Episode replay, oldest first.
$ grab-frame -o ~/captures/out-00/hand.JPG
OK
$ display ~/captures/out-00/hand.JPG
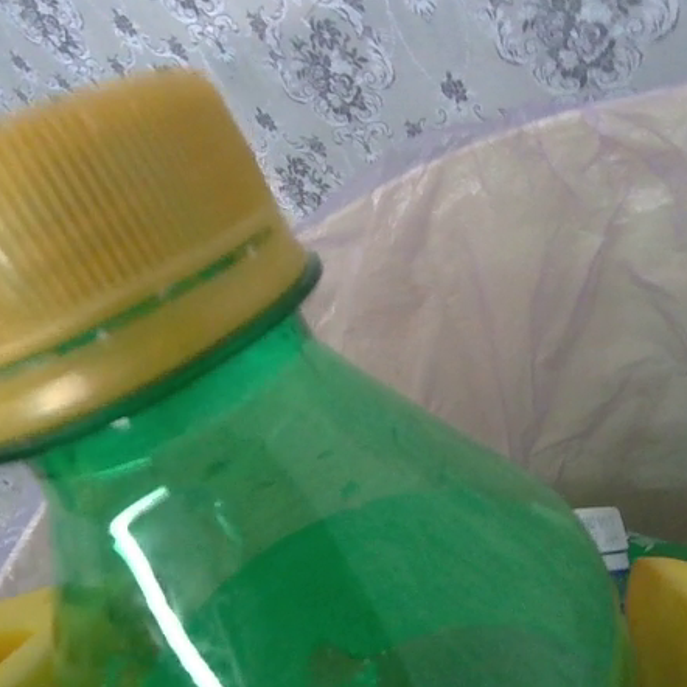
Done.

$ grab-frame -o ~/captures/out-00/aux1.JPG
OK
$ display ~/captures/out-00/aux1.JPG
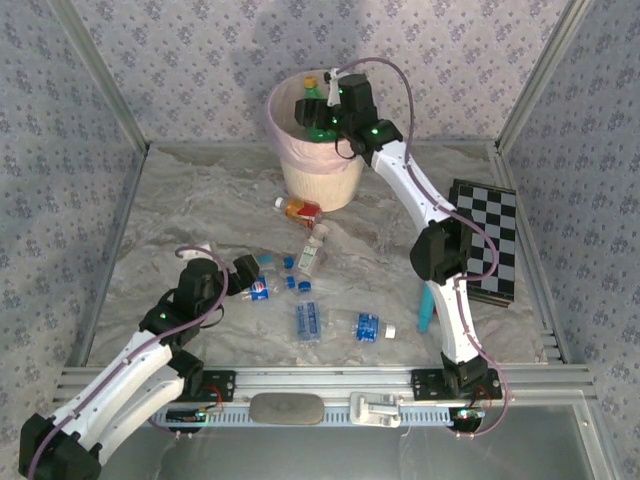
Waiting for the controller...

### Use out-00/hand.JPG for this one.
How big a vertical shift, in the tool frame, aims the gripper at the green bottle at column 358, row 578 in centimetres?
2.5 up

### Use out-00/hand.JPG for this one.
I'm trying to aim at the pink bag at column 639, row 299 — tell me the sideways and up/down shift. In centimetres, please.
8.5 right / 0.2 up

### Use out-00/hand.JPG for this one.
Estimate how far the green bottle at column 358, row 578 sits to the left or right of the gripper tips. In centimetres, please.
0.4 left

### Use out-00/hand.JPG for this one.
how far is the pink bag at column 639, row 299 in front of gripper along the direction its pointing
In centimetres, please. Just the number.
12.8

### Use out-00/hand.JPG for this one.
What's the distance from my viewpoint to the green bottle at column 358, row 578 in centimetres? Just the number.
6.2

